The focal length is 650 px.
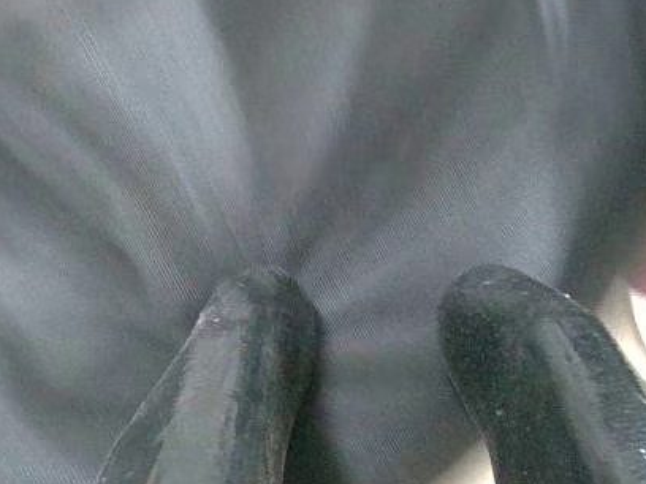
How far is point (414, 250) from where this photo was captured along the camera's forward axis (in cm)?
11.4

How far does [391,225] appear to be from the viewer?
0.370ft

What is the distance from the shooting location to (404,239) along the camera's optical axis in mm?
114

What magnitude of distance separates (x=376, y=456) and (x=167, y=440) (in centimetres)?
5.9

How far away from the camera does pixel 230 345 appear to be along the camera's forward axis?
7.2cm

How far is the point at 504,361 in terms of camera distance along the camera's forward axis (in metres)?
0.079

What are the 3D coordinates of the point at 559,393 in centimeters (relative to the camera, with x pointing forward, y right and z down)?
(6.4, 2.4, 1.5)

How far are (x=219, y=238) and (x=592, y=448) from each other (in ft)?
0.228

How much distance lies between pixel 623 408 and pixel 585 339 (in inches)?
0.39

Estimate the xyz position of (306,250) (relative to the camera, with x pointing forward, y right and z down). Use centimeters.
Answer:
(10.3, -0.3, 0.1)

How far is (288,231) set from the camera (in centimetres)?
10.5

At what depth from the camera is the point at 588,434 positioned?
5.9 centimetres

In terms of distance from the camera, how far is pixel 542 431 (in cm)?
6.5

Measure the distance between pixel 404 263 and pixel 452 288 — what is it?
0.013 metres

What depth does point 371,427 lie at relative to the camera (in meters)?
0.112

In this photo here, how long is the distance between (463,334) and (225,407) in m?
0.042

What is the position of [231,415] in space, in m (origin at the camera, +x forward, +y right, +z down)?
(0.063, -0.009, 0.017)
